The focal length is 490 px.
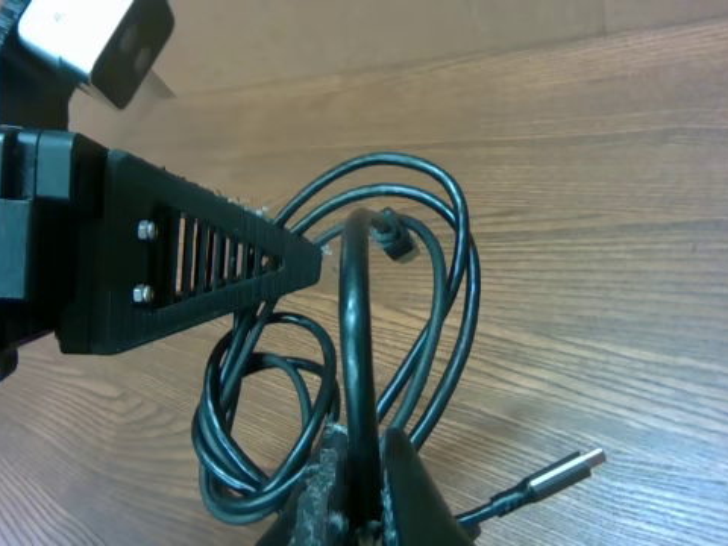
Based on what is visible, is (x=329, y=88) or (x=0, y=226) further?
(x=329, y=88)

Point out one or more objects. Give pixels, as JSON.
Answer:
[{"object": "silver connector", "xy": [561, 469]}]

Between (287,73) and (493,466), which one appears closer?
(493,466)

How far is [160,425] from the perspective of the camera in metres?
0.509

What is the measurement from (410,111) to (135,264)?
0.518m

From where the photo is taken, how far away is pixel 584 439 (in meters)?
0.325

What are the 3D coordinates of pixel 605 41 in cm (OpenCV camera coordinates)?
(26.9, -25.7, 53.2)

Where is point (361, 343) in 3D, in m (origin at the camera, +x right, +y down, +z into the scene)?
(0.000, 0.012, 0.084)

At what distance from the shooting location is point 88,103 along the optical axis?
952mm

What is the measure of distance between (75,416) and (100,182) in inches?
20.96

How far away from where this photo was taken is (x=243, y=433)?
456 millimetres

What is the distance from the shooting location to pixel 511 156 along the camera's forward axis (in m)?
0.498

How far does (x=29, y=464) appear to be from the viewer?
22.33 inches

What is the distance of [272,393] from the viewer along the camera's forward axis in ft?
1.530

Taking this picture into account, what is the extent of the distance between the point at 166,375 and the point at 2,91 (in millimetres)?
437

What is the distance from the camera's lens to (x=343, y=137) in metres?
0.654

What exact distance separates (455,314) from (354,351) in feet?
1.145
